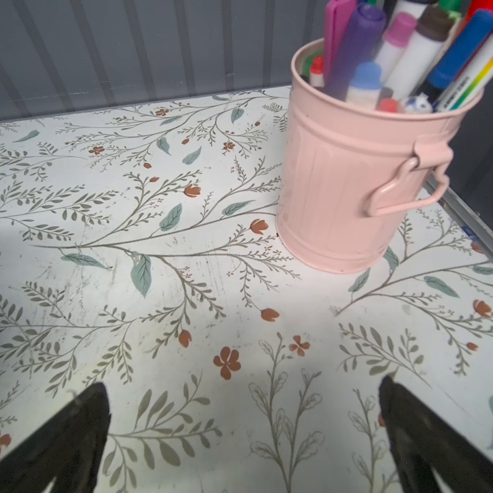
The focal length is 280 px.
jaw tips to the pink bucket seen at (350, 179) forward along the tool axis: 0.087 meters
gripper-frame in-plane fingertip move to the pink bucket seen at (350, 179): 0.053 meters right, then 0.049 meters up
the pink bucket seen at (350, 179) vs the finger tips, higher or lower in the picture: higher
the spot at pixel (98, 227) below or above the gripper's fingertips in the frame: above
